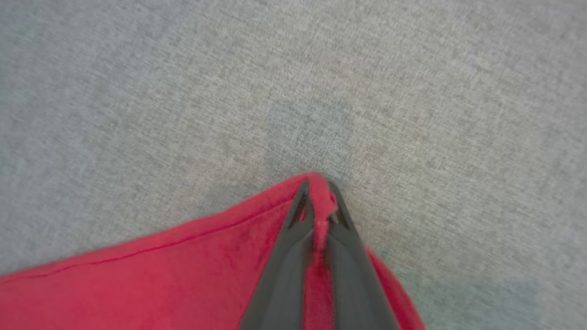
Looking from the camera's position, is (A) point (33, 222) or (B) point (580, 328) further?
(A) point (33, 222)

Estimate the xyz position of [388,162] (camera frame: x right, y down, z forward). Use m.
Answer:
(0.037, -0.001, 0.100)

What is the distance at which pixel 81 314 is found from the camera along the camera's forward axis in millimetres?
108

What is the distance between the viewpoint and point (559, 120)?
3.74 inches

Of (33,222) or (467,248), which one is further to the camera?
(33,222)

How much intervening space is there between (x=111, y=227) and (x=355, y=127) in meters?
0.109

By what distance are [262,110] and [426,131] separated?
2.53 inches

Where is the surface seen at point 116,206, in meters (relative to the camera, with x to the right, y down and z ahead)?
(-0.074, 0.017, 0.113)

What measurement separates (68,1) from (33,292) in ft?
0.409

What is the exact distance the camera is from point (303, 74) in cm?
10.3

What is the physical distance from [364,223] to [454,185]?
3.8 cm

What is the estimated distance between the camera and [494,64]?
0.320 feet

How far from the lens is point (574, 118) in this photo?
95mm

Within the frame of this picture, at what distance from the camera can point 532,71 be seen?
96 millimetres

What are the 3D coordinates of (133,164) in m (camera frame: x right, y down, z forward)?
(-0.066, 0.000, 0.111)

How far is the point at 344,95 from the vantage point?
102 millimetres

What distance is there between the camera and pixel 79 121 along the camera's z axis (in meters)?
0.113

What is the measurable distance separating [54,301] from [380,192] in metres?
0.141

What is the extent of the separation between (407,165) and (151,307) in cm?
11.5

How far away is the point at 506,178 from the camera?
9.7cm
